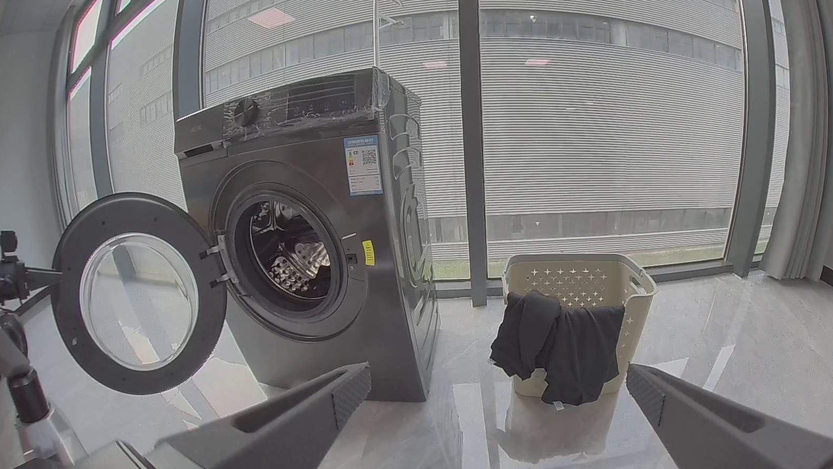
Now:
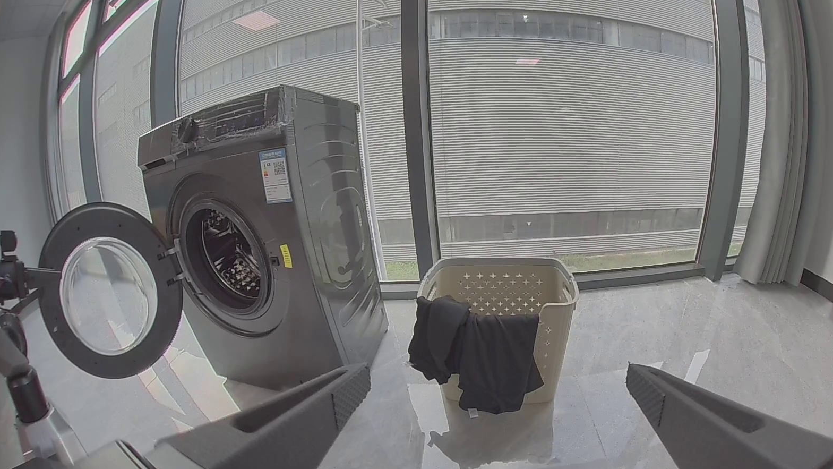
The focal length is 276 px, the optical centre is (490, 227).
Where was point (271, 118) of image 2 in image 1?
[363, 102]
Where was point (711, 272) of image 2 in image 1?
[739, 268]
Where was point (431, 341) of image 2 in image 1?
[523, 336]
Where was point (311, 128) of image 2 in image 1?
[394, 117]
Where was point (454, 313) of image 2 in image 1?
[548, 307]
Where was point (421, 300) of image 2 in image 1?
[509, 296]
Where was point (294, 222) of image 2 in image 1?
[383, 216]
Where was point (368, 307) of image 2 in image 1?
[429, 305]
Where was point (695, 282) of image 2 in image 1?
[725, 278]
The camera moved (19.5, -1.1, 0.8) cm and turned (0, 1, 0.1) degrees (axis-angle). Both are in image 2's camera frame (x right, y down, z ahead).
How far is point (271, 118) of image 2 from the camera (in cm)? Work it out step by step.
Match in image 1: (363, 102)
Lens distortion: too large to triangulate
Estimated depth ≈ 43.2 cm
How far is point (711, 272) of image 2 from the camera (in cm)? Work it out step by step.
Match in image 1: (739, 268)
Lens distortion: too large to triangulate
Estimated depth ≈ 126.2 cm
